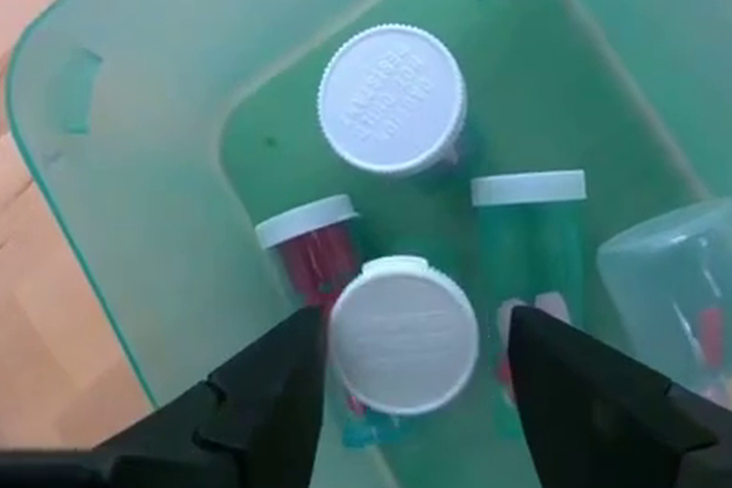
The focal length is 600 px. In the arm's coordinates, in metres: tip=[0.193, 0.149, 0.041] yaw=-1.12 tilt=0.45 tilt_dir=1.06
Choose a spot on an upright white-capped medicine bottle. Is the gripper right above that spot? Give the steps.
Upright white-capped medicine bottle: at (406, 338)
Where the gripper would land: (429, 335)
Offset right in the picture ~ -0.004 m
Offset up in the picture ~ 0.000 m
Picture right, in the arm's axes = (cos(yaw), sin(yaw)) = (cos(-1.12), sin(-1.12)) = (0.436, -0.900)
Picture up, in the arm's axes = (-sin(yaw), cos(yaw)) = (0.900, 0.436)
Move = offset right * picture right + offset up * picture up = -0.004 * (0.436, -0.900) + 0.000 * (0.900, 0.436) = (-0.002, 0.004) m
Goal = tip + move = (0.193, 0.149) + (-0.002, 0.004) = (0.191, 0.153) m
Distance to move = sqrt((-0.002)**2 + 0.004**2) = 0.004 m
Lined up (within 0.02 m)? 0.004 < 0.02, so yes
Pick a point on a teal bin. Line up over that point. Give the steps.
Teal bin: at (98, 173)
Where the gripper would land: (429, 335)
Offset right in the picture ~ -0.126 m
Offset up in the picture ~ 0.042 m
Picture right, in the arm's axes = (cos(yaw), sin(yaw)) = (cos(-1.12), sin(-1.12)) = (0.436, -0.900)
Picture up, in the arm's axes = (-sin(yaw), cos(yaw)) = (0.900, 0.436)
Move = offset right * picture right + offset up * picture up = -0.126 * (0.436, -0.900) + 0.042 * (0.900, 0.436) = (-0.017, 0.132) m
Goal = tip + move = (0.193, 0.149) + (-0.017, 0.132) = (0.176, 0.281) m
Distance to move = sqrt((-0.017)**2 + 0.132**2) = 0.133 m
Lined up before the move (within 0.02 m)? 0.133 >= 0.02, so no
